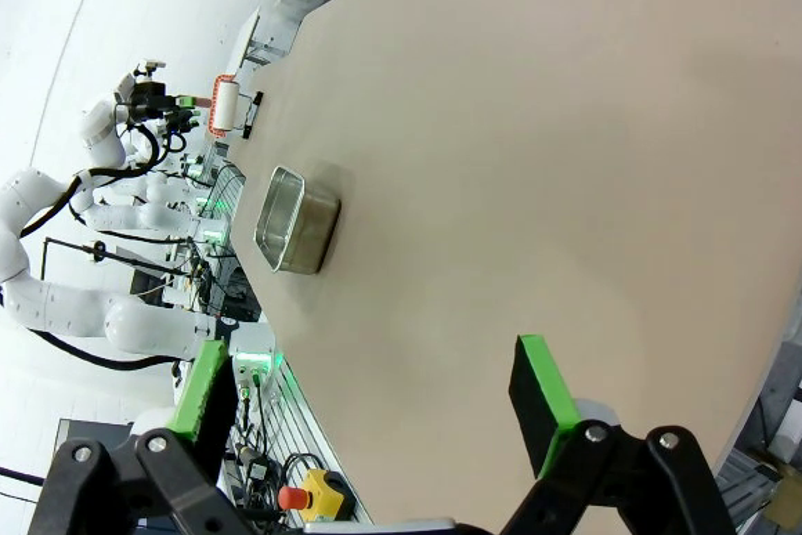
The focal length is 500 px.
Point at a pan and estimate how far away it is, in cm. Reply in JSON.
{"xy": [296, 220], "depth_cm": 59.6}
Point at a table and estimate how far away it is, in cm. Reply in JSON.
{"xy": [562, 127], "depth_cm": 32.8}
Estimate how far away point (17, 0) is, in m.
3.641
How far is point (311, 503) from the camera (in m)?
0.671
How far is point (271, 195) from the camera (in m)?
0.756
